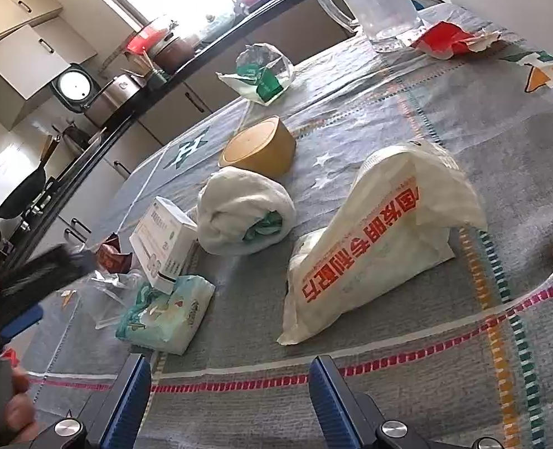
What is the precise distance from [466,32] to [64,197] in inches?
52.54

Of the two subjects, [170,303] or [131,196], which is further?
[131,196]

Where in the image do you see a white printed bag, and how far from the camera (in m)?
(379,249), 0.148 m

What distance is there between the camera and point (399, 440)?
6.7cm

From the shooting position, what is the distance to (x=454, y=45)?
0.252 m

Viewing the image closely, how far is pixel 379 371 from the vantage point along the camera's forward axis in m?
0.127

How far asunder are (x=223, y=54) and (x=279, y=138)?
1296 millimetres

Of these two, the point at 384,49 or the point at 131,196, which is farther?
the point at 131,196

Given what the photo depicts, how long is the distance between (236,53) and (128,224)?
1.174 metres

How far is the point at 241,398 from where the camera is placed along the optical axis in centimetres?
15.3

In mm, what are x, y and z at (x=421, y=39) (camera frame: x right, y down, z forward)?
(155, -195, 295)

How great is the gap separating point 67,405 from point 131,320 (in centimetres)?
12.0

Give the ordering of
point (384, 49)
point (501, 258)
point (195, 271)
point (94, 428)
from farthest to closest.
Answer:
point (384, 49)
point (195, 271)
point (501, 258)
point (94, 428)

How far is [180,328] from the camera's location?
0.654 ft

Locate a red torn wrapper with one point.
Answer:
(446,38)

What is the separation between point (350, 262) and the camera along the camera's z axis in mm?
149

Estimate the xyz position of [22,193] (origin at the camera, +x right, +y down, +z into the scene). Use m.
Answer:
(-1.071, -0.173, 1.169)

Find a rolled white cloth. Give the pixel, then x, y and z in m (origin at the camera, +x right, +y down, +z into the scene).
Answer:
(243, 210), at (-0.020, -0.008, 0.203)

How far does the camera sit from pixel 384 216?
0.148 meters

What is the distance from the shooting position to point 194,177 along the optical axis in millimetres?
429
